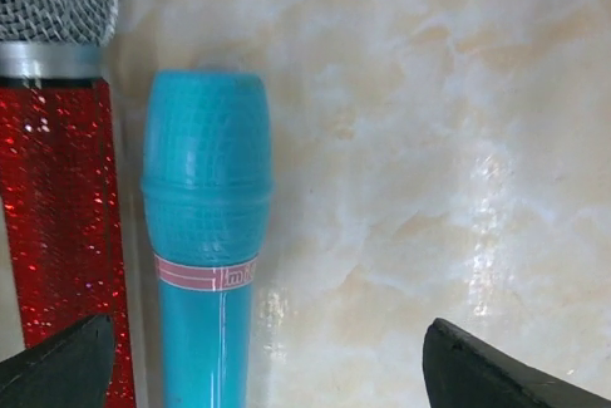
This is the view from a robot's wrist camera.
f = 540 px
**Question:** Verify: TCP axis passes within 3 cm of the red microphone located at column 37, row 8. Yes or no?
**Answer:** no

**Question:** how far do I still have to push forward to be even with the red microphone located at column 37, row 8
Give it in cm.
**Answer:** Around 7.0 cm forward.

